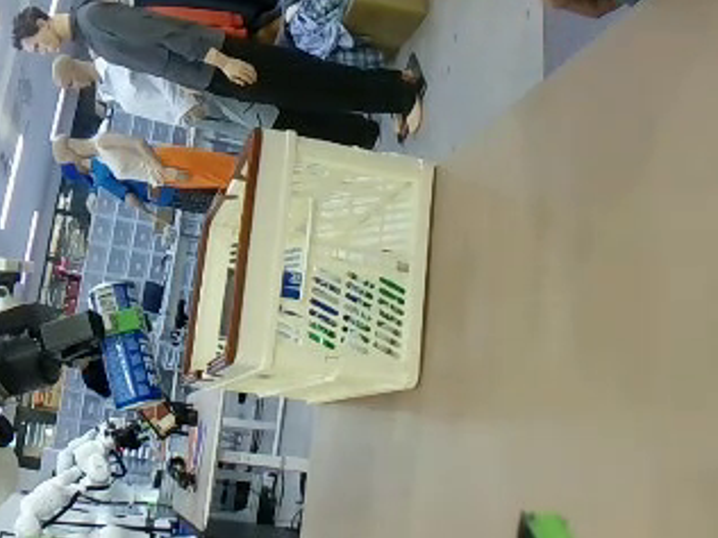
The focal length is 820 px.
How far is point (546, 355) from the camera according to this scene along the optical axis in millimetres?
621

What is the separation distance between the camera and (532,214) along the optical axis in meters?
0.676

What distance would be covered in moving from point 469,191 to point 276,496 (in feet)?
12.903

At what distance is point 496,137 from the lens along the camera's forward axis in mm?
766

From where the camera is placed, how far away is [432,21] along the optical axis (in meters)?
3.360

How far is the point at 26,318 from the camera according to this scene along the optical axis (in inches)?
31.36

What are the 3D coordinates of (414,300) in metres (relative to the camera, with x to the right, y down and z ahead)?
(0.059, 0.033, 0.864)

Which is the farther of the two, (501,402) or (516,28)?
(516,28)

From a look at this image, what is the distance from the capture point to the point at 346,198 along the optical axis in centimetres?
85.5

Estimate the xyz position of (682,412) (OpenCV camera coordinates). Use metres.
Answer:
(0.194, 0.083, 0.456)

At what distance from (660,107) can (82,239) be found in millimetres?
5189

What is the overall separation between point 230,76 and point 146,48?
1.379 ft

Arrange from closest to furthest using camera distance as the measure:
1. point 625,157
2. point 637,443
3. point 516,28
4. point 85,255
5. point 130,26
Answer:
point 637,443 < point 625,157 < point 516,28 < point 130,26 < point 85,255

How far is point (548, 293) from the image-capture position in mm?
632

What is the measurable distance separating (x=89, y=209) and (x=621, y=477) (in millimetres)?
5224

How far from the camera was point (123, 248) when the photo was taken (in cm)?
534.5

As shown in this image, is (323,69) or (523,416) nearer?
(523,416)

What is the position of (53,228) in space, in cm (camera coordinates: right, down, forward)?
(-205.9, -28.4, 525.5)

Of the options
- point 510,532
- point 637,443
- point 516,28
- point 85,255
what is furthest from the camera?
point 85,255

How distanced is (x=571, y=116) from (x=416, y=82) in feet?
8.937

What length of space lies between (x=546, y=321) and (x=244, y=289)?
1.036ft

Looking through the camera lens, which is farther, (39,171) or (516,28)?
(39,171)

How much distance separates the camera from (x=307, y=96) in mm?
3252
